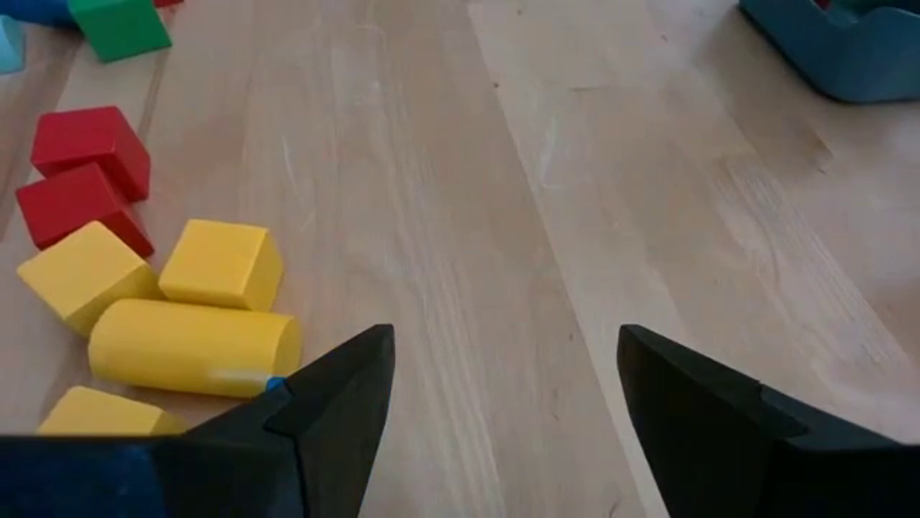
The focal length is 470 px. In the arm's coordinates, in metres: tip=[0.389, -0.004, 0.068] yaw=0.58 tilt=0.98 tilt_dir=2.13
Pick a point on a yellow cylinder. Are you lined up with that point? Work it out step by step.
Yellow cylinder: pixel (194, 346)
Spot straight below the gripper: (488, 430)
Offset right in the image: about -0.098 m
Offset up in the image: about 0.018 m
Image right, in the arm's axes = (cos(yaw), sin(yaw)) = (cos(0.58), sin(0.58)) = (0.836, 0.548)
Image up, in the arm's axes = (-sin(yaw), cos(yaw)) = (-0.548, 0.836)
Move = offset right * image right + offset up * image up = -0.098 * (0.836, 0.548) + 0.018 * (-0.548, 0.836) = (-0.092, -0.039) m
New position = tip + move = (0.389, -0.004) + (-0.092, -0.039) = (0.297, -0.043) m
Distance to move = sqrt((-0.092)^2 + (-0.039)^2) = 0.100 m
Lined up (within 0.02 m)? 0.100 >= 0.02, so no
